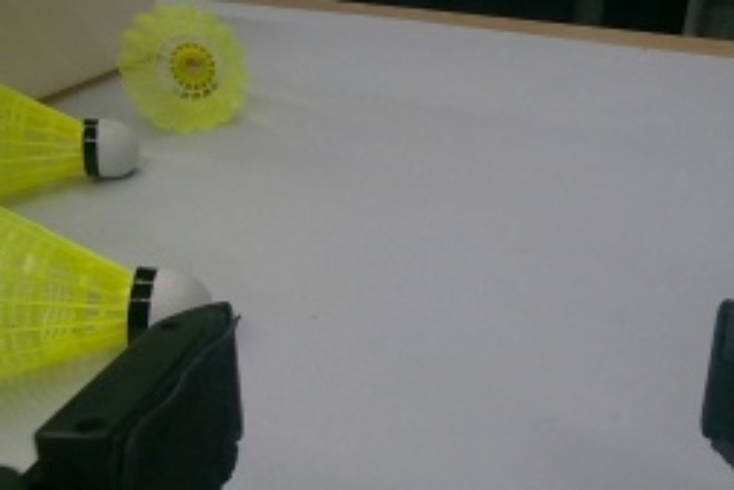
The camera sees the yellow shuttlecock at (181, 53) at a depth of 32.9 centimeters.
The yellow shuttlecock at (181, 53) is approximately 6.3 centimeters in width.
